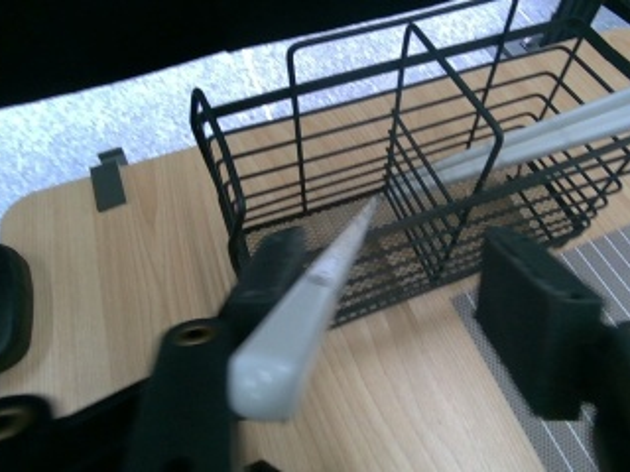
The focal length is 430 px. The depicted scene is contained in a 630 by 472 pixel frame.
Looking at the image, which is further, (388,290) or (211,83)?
(211,83)

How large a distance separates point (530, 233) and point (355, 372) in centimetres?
15.5

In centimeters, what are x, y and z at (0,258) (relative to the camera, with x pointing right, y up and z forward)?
(-19.6, -1.4, 28.7)

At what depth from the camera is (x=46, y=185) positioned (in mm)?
1174

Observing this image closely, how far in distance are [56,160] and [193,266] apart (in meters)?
1.129

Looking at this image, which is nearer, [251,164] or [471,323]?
[471,323]

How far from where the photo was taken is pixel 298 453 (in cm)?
23.3

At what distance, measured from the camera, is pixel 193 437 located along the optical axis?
0.052 meters

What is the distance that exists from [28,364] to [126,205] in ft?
0.392

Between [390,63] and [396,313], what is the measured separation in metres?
0.149

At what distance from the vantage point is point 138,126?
126.3 cm

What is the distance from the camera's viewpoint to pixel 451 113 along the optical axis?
0.359m

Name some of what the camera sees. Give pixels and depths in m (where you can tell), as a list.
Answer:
- leaning sticks [607, 109]: 0.181 m
- basket [333, 223]
- thin grey-white stick [308, 303]

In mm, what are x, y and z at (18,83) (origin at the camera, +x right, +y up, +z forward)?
(-662, 344, 1023)

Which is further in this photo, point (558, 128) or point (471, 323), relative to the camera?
point (471, 323)

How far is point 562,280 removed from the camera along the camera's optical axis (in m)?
0.074

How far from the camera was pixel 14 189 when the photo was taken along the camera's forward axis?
1.172 m

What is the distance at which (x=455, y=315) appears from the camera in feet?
0.869
